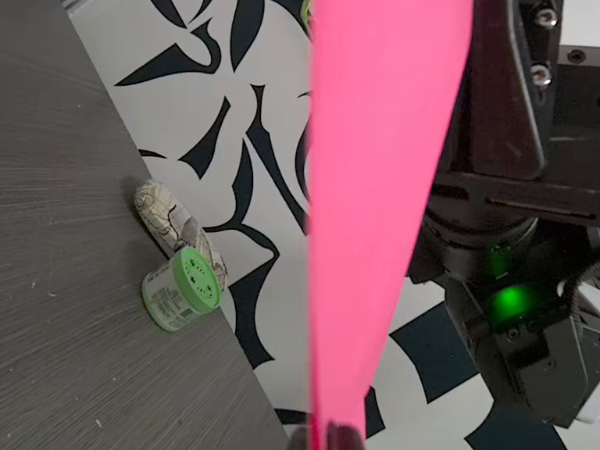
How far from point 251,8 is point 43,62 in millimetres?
294

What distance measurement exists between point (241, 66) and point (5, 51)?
310 mm

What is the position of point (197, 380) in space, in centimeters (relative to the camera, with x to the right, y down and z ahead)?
(-10.7, 14.9, 57.7)

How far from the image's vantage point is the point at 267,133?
29.68 inches

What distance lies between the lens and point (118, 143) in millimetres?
680

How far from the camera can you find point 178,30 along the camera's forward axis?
2.506ft

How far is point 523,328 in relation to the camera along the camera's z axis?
238mm

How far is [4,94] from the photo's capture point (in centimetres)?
50.4

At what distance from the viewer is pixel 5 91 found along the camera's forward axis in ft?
1.67

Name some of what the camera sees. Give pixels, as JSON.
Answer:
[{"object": "paper", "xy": [386, 37]}]

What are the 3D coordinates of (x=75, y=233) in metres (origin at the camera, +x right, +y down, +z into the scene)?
(-0.210, 0.004, 0.501)

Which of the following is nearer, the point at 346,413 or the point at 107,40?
the point at 346,413

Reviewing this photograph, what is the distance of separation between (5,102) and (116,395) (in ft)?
0.91

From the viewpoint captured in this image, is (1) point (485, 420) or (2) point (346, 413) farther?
(1) point (485, 420)

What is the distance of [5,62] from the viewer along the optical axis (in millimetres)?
534

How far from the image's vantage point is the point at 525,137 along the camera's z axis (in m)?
0.14

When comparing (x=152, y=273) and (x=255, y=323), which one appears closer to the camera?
(x=152, y=273)

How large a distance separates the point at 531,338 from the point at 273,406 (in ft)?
1.93
